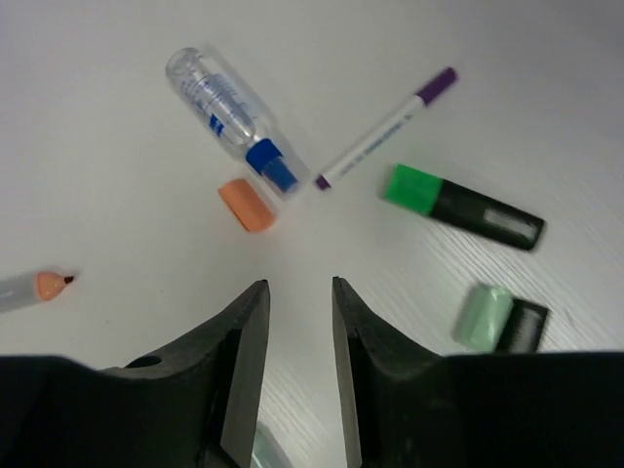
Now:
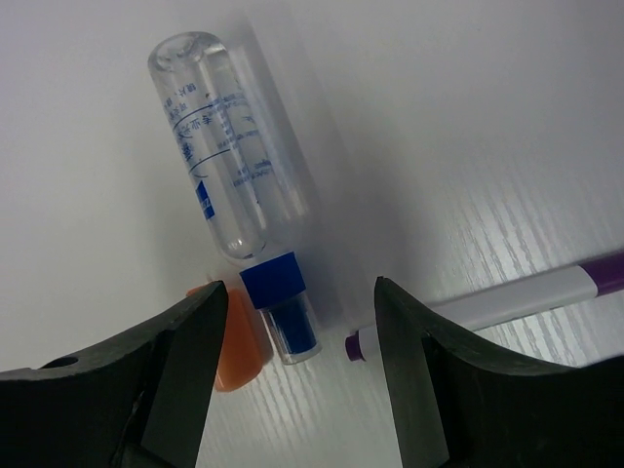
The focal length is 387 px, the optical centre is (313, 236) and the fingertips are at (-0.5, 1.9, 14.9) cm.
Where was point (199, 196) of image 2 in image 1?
[212, 123]
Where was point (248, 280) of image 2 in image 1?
[249, 157]
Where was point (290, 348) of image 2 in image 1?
[283, 190]
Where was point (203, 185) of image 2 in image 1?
[214, 115]
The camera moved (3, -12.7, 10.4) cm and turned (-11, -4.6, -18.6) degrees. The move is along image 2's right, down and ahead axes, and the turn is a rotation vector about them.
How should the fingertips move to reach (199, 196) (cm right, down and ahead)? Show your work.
Match in image 1: (212, 123)
Lens distortion: small
Corrected for the turn = (212, 123) rotated by (11, 4.6, 18.6) degrees = (293, 16)
Parallax in y = 16 - 196 = -180 px
Pixels from centre = 16 - 236 = -220 px
Depth = (focal length * move down - pixels from centre * move ahead) / parallax = (387 * (-12.7) - (-220) * 10.4) / (-180) = (-4914.9 - (-2288)) / (-180) = -2626.9 / (-180) = 14.6 cm
Right of the camera = (x - centre x) * depth / focal length = (199 - 313) * 14.6 / 387 = -4.3 cm
Down from the camera = (y - centre y) * depth / focal length = (196 - 236) * 14.6 / 387 = -1.5 cm
From the fingertips = (right, down, depth) - fingertips = (-4.3, -1.5, 14.6) - (-0.5, 1.9, 14.9) = (-3.8, -3.4, -0.3) cm
Is that point where the fingertips would close? no
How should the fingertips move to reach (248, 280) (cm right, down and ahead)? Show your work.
Match in image 1: (249, 157)
Lens distortion: small
Corrected for the turn = (249, 157) rotated by (11, 4.6, 18.6) degrees = (320, 65)
Parallax in y = 65 - 280 = -215 px
Pixels from centre = 65 - 236 = -171 px
Depth = (focal length * move down - pixels from centre * move ahead) / parallax = (387 * (-12.7) - (-171) * 10.4) / (-215) = (-4914.9 - (-1778.4)) / (-215) = -3136.5 / (-215) = 14.6 cm
Right of the camera = (x - centre x) * depth / focal length = (248 - 313) * 14.6 / 387 = -2.5 cm
Down from the camera = (y - centre y) * depth / focal length = (280 - 236) * 14.6 / 387 = 1.7 cm
From the fingertips = (right, down, depth) - fingertips = (-2.5, 1.7, 14.6) - (-0.5, 1.9, 14.9) = (-2.0, -0.2, -0.3) cm
Is that point where the fingertips would close? yes
